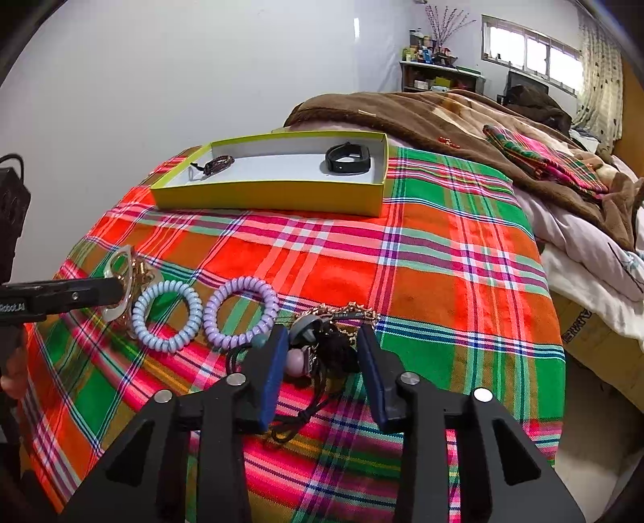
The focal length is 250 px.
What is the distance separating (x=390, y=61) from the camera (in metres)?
1.43

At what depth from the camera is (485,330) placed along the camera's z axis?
12.7 centimetres

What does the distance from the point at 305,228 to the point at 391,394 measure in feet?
0.52

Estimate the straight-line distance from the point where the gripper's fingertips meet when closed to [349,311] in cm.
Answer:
2.7

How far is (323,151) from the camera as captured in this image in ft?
1.03

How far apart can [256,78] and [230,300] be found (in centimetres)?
118.7

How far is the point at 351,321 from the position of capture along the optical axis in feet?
0.46

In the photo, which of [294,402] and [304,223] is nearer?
[294,402]

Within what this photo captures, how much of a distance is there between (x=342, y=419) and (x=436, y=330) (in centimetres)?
7.4

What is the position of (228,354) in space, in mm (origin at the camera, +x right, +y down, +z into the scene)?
(-55, 50, 135)

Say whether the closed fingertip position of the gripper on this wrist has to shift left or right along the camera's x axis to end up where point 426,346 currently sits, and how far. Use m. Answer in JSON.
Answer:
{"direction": "right", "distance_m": 0.059}

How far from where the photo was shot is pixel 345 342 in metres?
0.12

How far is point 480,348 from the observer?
0.393ft

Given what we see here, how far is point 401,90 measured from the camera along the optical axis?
67.61 inches

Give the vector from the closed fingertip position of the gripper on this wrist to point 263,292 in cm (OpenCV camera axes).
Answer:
(-3.8, -2.2, 2.9)

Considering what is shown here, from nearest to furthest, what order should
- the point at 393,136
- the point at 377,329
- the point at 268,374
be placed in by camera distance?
the point at 268,374 < the point at 377,329 < the point at 393,136

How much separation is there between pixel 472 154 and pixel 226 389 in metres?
0.51

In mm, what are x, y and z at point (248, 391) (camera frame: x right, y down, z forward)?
(-23, 40, 72)

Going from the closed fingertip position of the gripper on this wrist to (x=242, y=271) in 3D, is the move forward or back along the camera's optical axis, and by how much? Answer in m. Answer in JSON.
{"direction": "forward", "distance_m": 0.050}

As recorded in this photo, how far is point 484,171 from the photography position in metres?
0.27

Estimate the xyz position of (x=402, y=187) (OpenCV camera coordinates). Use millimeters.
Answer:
(86, -87, 240)

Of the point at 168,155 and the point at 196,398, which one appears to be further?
the point at 168,155

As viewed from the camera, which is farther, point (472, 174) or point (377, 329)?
point (472, 174)

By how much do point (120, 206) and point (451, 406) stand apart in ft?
1.52

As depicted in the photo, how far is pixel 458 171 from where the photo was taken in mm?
269

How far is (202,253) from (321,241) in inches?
4.06

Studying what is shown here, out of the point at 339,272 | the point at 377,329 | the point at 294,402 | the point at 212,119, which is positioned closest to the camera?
the point at 294,402
